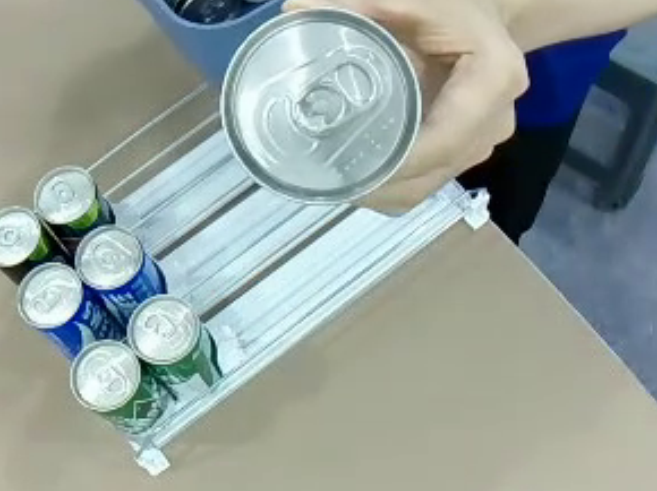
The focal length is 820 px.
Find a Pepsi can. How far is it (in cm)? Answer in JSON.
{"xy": [57, 306], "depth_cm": 59.0}
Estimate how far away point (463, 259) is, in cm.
71.4
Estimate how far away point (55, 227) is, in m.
0.64
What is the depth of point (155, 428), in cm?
67.3
